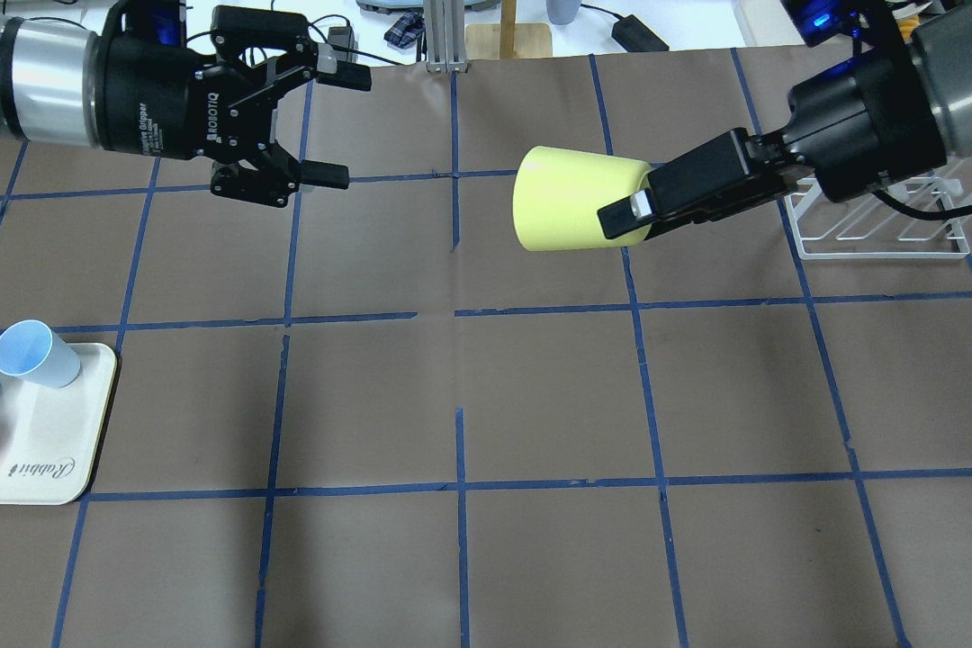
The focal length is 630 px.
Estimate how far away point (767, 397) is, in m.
0.811
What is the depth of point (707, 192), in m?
0.354
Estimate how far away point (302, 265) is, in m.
0.934
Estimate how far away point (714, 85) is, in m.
1.028
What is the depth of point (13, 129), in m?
0.392
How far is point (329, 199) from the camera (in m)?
0.979
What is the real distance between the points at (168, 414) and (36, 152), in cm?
54.8
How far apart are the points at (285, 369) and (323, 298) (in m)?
0.116
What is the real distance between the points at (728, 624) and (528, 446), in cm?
29.4
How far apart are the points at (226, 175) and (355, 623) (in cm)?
52.4
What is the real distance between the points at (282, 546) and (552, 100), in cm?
79.0
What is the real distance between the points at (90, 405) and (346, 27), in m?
0.825
